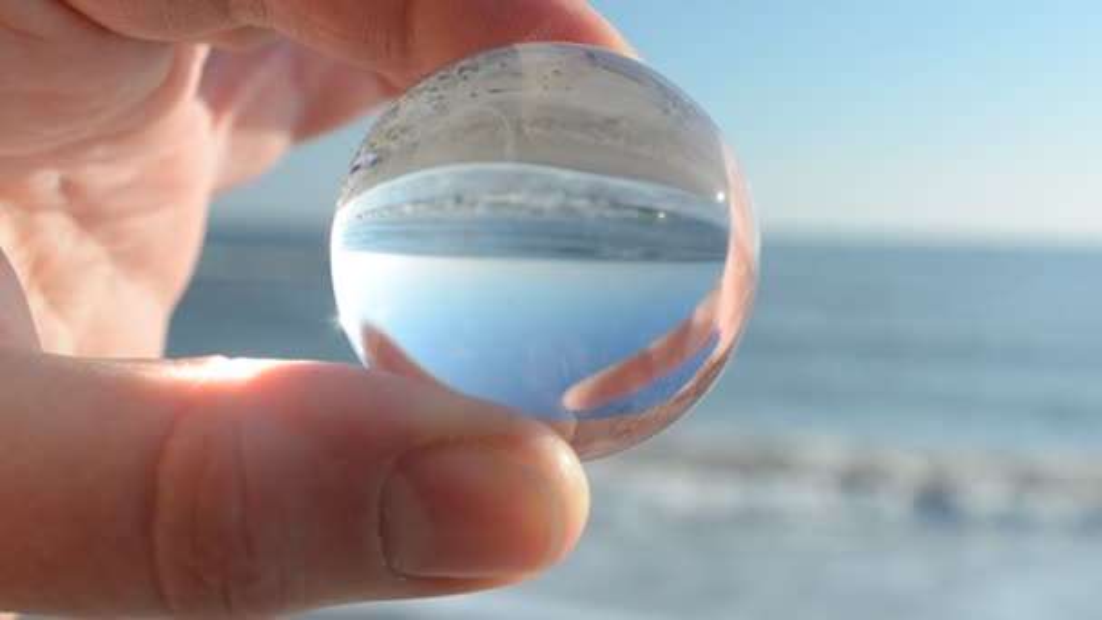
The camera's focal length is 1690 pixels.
the transparent sphere at (x=550, y=240) z-depth = 15 centimetres
measured distance pixel (x=209, y=533) to pixel (x=412, y=191) = 3 centimetres
point-to-point distance the transparent sphere at (x=550, y=240)–pixel (x=508, y=452) = 2 centimetres
